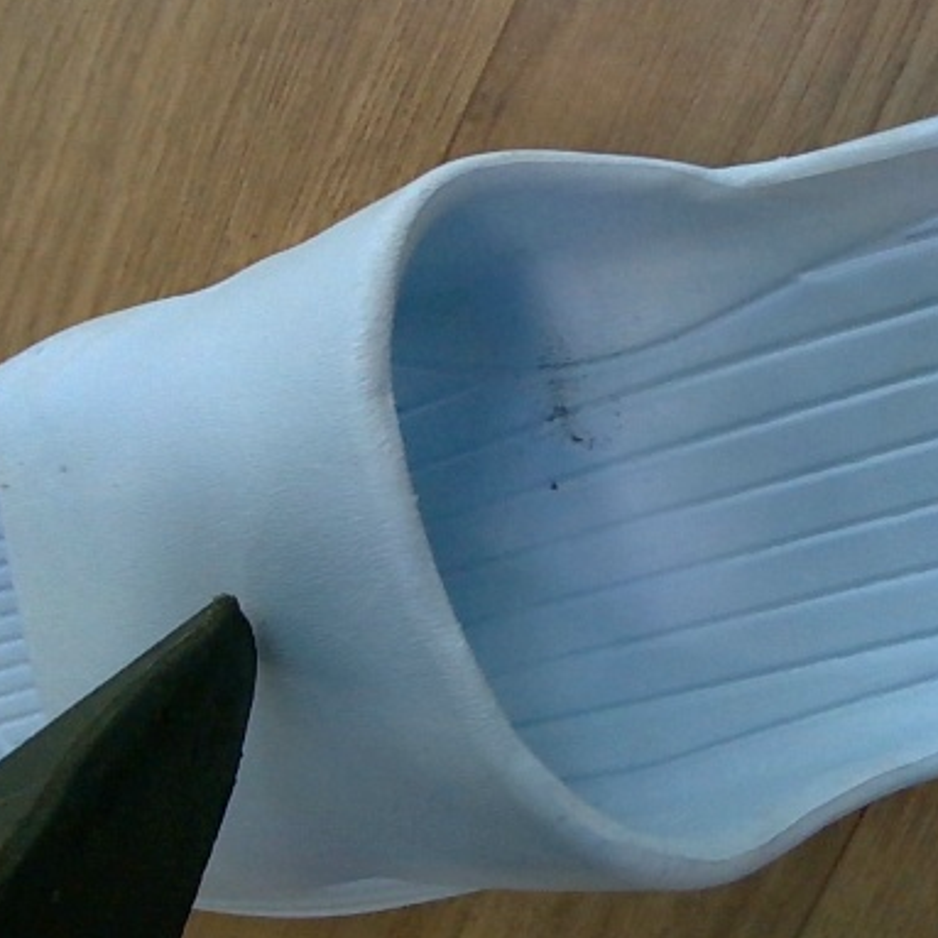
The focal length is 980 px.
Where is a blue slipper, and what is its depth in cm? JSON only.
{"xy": [750, 486], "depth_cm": 13.9}
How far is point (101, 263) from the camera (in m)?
0.174
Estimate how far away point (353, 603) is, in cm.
9.2
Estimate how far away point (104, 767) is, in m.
0.072
